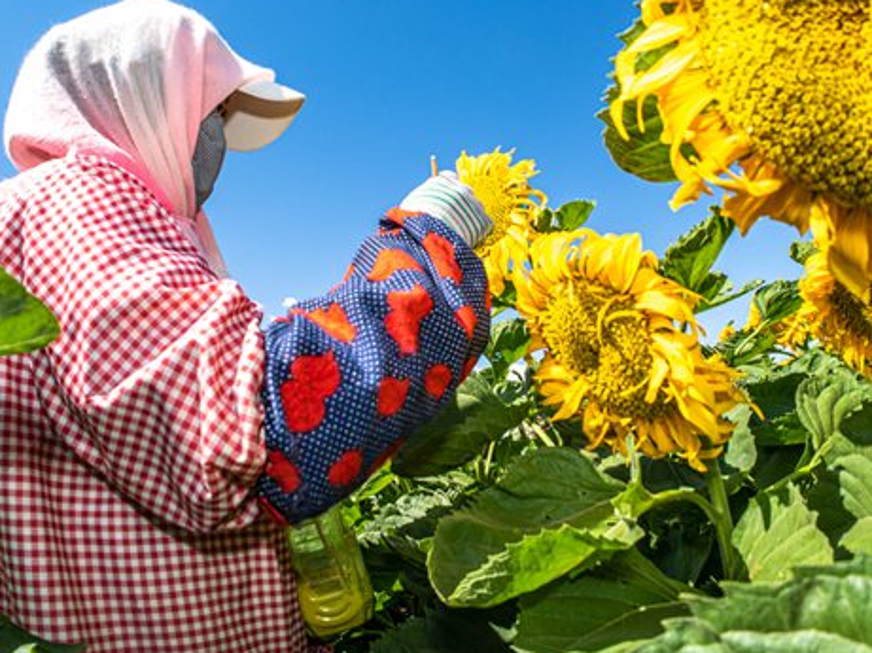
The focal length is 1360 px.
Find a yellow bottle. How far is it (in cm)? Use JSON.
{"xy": [330, 574], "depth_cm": 118.2}
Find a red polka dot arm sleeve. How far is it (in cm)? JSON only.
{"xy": [367, 360], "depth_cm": 111.1}
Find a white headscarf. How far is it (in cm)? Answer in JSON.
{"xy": [129, 97], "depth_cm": 136.3}
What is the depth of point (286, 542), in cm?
116.5
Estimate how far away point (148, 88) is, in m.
1.378
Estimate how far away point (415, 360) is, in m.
1.140
